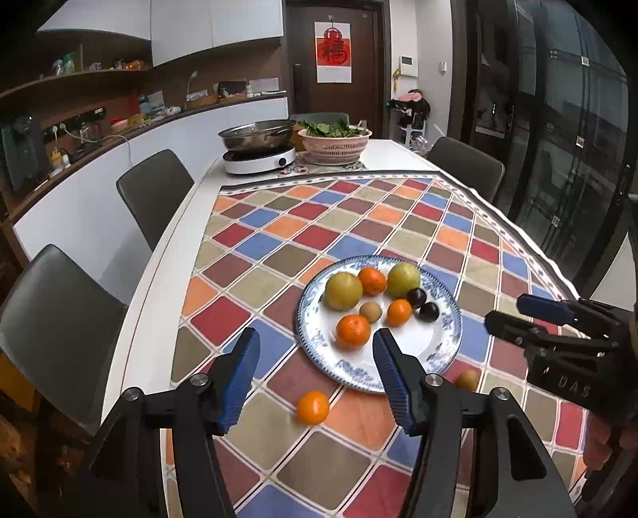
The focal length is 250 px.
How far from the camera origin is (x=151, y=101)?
1380 millimetres

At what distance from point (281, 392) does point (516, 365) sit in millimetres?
308

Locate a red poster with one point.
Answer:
[333, 52]

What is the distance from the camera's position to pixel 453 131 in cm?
148.6

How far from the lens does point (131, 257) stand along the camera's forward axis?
3.091 feet

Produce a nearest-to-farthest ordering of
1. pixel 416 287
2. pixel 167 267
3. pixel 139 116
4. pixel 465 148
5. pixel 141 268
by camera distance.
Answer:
pixel 416 287 < pixel 167 267 < pixel 465 148 < pixel 141 268 < pixel 139 116

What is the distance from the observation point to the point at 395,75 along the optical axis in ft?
5.348

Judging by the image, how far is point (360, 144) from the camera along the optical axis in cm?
68.8

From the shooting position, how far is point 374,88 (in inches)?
73.02

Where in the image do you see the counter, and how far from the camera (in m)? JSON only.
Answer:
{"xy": [159, 318], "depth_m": 0.317}

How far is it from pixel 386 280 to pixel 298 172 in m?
0.523

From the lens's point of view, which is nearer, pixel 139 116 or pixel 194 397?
pixel 194 397

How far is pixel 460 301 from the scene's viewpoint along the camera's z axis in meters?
0.322

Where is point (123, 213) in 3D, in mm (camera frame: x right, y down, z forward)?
(-909, -272, 869)

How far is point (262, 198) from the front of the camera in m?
0.587

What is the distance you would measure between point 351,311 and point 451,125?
6.388ft

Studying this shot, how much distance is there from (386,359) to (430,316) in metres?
0.227

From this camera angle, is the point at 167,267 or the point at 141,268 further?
the point at 141,268

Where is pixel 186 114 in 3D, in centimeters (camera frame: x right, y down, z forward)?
(-98.5, -118.7, 138.7)
